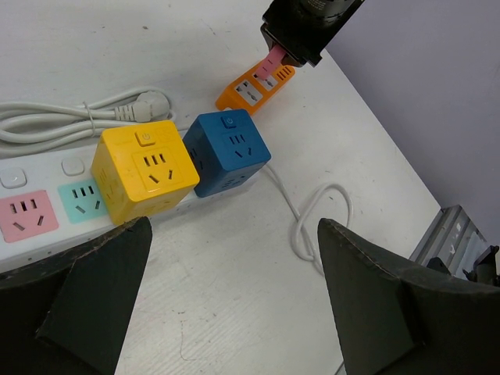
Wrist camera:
Knock the orange power strip at pixel (x=248, y=91) into the yellow cube at pixel (x=144, y=172): which way does the yellow cube at pixel (x=144, y=172) go on camera, left or right?
[A] left
[B] right
Answer: A
Suppose a bug flipped the camera feed horizontally. Would the yellow cube at pixel (x=144, y=172) then show up to the right or left of the long power strip at pixel (x=52, y=208)?
[A] left
[B] right
Answer: A
In this photo, which way should my eyes move to go from the blue cube at pixel (x=226, y=148) to the long power strip at pixel (x=52, y=208), left or right?
[A] right
[B] left
Answer: B
If they were exactly equal in size, which would fill less of the frame: the yellow cube at pixel (x=144, y=172) or the orange power strip at pixel (x=248, y=91)?
[A] the yellow cube
[B] the orange power strip
Answer: B
